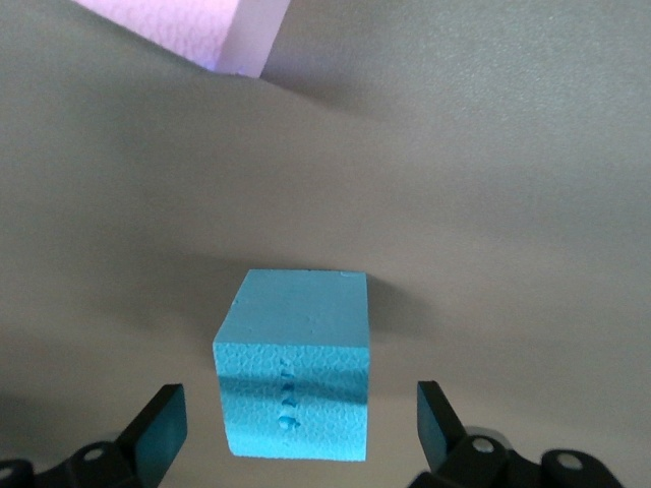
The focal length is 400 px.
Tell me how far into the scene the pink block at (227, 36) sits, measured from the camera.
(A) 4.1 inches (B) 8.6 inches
(A) 4.1 inches
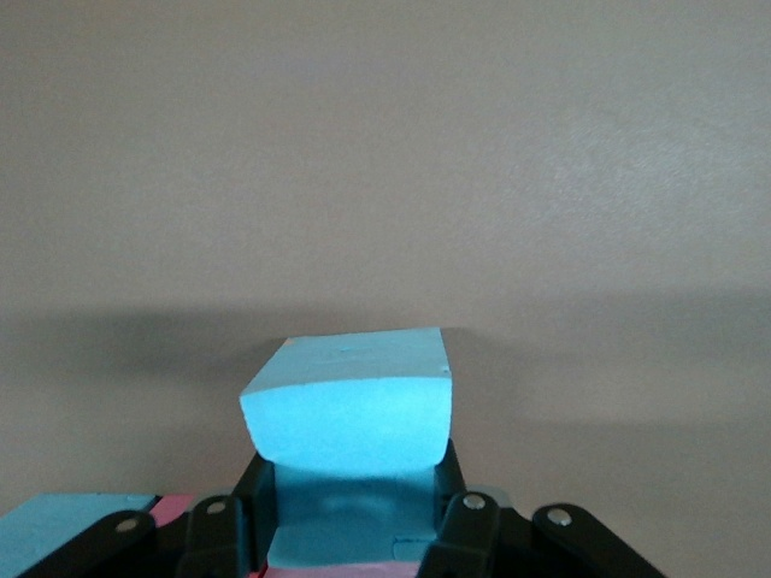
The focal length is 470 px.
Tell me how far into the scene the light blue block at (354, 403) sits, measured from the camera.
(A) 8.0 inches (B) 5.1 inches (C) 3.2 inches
(B) 5.1 inches
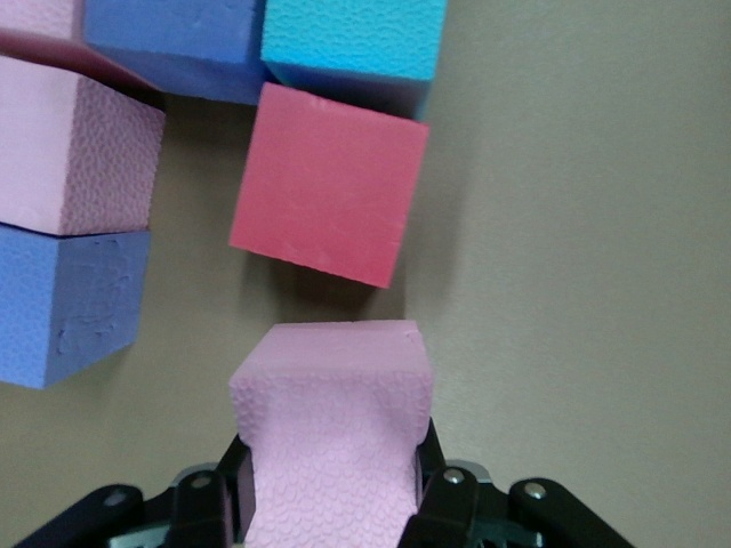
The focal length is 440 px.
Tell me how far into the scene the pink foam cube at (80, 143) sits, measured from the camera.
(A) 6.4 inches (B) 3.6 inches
(A) 6.4 inches
